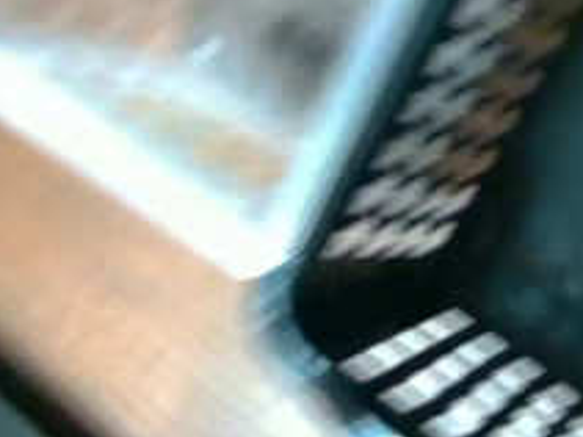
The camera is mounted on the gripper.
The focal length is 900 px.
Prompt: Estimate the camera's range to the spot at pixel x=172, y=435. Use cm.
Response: ~32.3 cm

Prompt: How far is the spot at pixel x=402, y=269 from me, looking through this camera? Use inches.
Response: ~9.5 in

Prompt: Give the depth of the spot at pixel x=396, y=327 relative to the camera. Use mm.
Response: ~238 mm

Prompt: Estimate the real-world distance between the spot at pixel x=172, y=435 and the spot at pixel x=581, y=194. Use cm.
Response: ~16.6 cm

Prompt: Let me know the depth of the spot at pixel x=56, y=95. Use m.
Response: ~0.237 m

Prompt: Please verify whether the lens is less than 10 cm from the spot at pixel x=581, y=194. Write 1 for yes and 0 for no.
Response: 0

